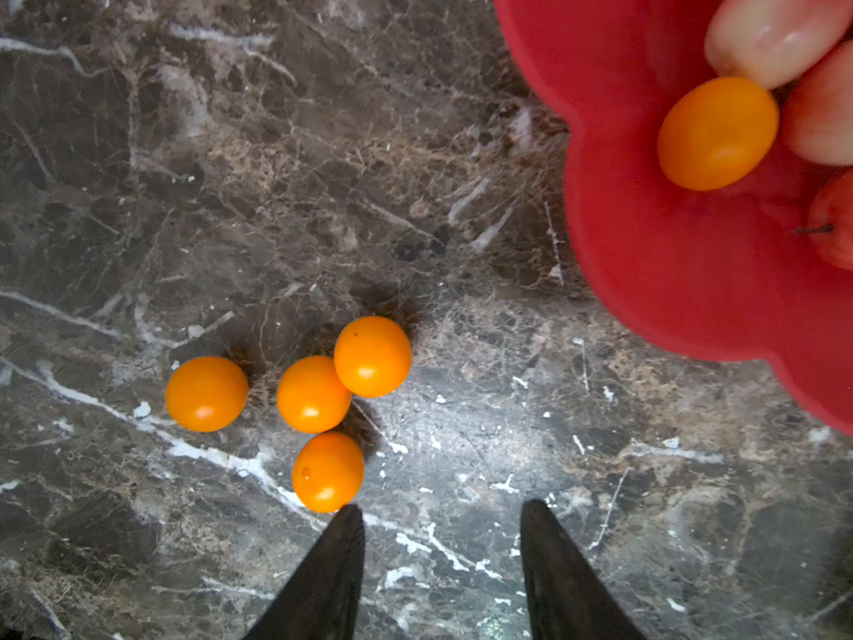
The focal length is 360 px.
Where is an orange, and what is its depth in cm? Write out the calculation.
Position in the image: (313, 394)
Edges: (294, 363), (330, 429)
Size in the image = sqrt((330 - 294)**2 + (429 - 363)**2) = 75 px
Physical size ~ 3.2 cm
Depth = focal length * physical size / size in the image = 360 * 3.2 / 75 = 15.4 cm
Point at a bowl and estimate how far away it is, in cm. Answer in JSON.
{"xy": [707, 310], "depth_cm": 11.7}
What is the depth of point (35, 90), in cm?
17.1
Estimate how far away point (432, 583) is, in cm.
20.0
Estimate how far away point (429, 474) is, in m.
0.187
